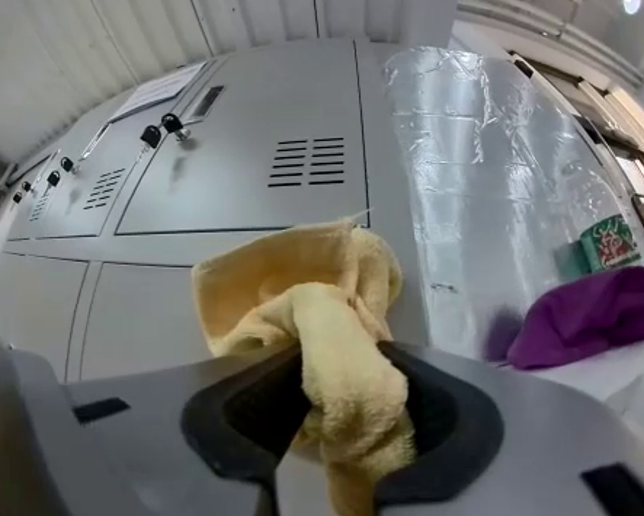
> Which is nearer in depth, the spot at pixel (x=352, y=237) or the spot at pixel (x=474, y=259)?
spot at pixel (x=352, y=237)
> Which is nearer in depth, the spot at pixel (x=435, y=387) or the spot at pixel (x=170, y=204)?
spot at pixel (x=435, y=387)
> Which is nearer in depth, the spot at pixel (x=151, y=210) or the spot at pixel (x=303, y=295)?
spot at pixel (x=303, y=295)
